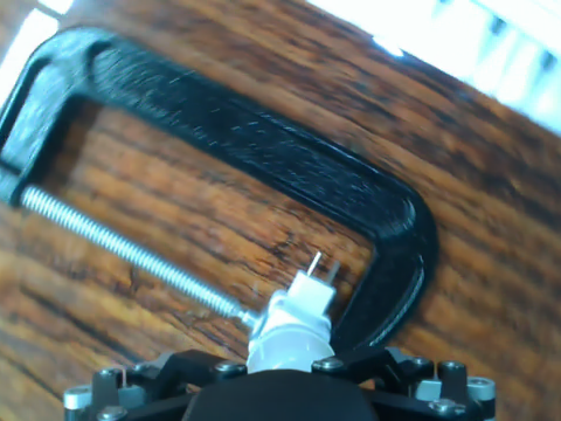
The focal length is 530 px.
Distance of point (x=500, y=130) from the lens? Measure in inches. 13.7 inches
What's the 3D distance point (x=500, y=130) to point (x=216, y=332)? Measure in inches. 9.3 inches
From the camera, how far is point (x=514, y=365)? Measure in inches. 14.1 inches
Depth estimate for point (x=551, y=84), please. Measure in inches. 13.6 inches
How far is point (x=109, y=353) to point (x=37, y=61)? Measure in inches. 7.9 inches
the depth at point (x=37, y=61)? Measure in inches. 13.6 inches
